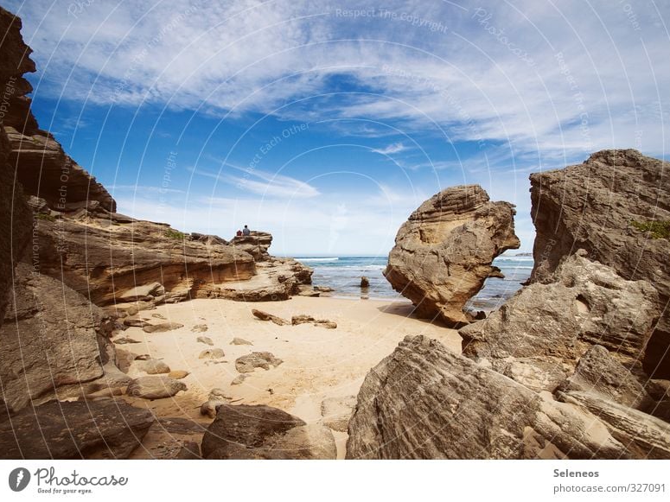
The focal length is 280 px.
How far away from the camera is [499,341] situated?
6.01 m

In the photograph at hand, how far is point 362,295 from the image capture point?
94.6 feet

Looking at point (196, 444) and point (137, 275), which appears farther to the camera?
point (137, 275)

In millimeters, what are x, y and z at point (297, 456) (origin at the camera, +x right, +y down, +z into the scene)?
(-569, 3162, 4375)

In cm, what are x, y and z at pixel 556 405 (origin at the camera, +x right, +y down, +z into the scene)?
(270, 189, 345)

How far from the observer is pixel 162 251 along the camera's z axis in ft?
57.9

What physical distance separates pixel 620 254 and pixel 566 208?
2829 millimetres

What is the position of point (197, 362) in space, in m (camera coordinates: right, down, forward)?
(-4.31, 3.50, 8.96)

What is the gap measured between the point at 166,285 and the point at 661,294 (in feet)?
69.9

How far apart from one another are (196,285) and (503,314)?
18723 millimetres

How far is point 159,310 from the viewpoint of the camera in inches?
594

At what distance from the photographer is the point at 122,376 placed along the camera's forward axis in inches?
276

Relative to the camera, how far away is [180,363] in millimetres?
8788

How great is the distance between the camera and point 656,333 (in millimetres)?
6394

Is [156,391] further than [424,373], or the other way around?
[156,391]

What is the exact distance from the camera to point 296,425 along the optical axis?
5.23 metres

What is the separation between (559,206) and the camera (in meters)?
10.2

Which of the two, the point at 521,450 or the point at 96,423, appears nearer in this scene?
the point at 521,450

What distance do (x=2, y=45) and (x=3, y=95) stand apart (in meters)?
0.59

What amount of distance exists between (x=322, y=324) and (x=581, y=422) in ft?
39.7

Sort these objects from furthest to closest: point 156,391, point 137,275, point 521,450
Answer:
point 137,275, point 156,391, point 521,450

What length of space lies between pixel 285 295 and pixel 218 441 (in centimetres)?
1808

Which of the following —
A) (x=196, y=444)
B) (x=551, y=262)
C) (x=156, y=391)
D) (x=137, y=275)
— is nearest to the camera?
(x=196, y=444)
